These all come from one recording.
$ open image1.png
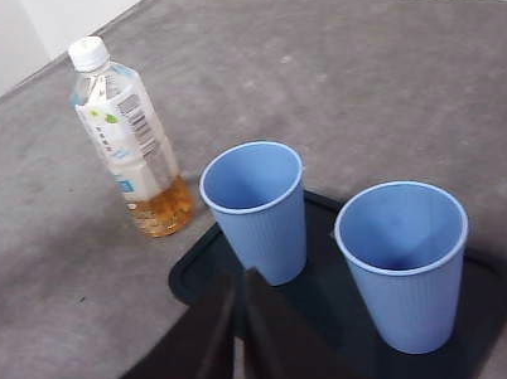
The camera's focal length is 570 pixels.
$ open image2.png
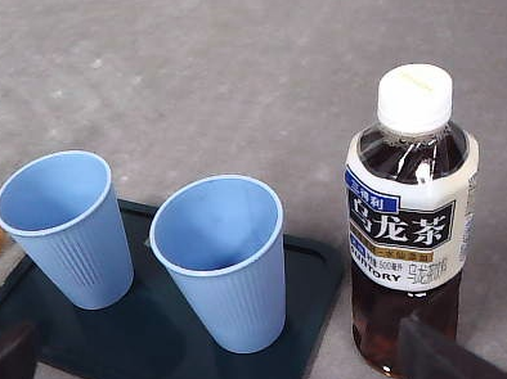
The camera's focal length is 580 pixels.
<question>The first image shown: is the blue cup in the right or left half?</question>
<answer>Right.</answer>
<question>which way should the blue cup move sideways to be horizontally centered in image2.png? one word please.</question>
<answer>Right.</answer>
